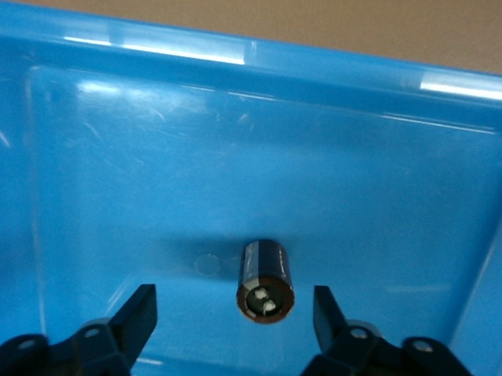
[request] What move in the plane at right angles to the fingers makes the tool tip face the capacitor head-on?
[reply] 1.6 centimeters right and 1.0 centimeters up in the gripper's own frame.
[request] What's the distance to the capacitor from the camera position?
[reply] 15.5 centimeters or so.
